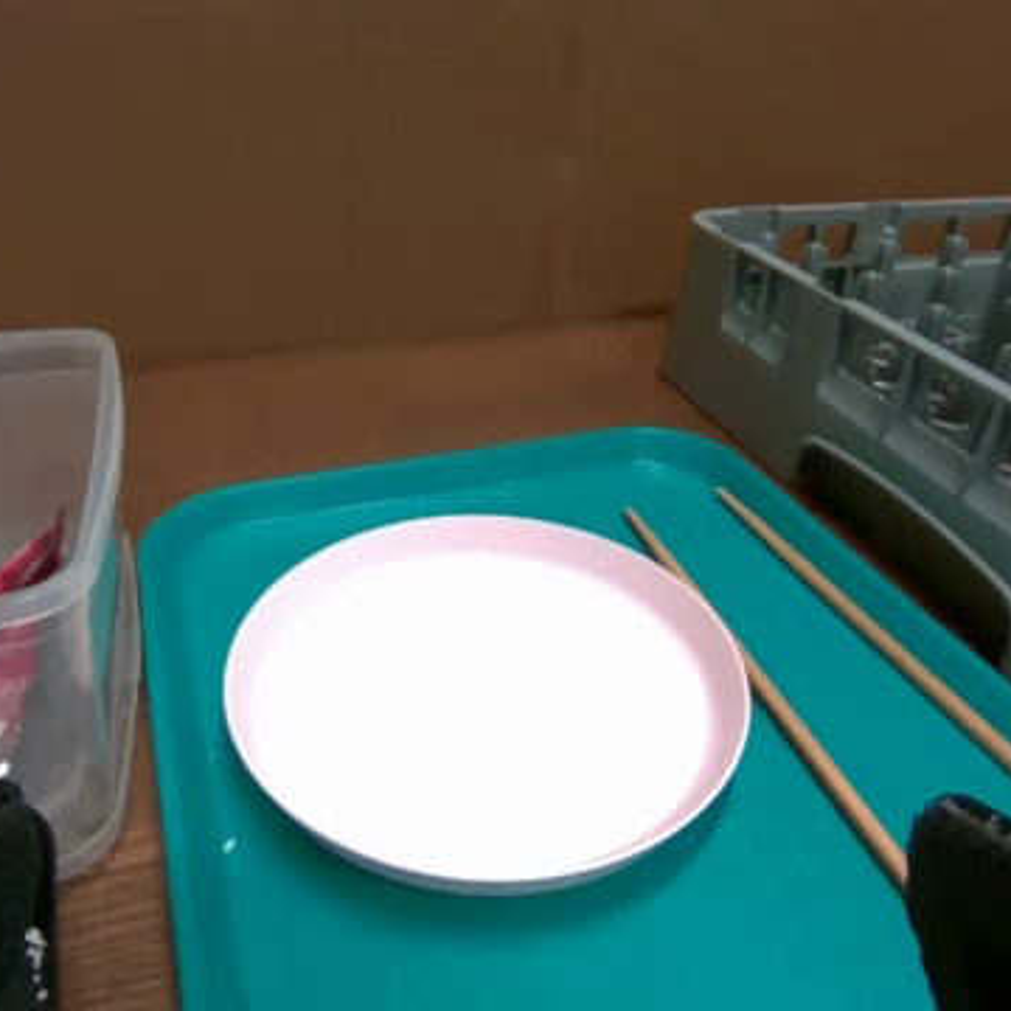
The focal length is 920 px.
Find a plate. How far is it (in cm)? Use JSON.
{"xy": [490, 689], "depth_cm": 34.3}
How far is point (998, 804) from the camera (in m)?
0.311
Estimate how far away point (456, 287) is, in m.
0.630
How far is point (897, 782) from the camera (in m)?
0.318
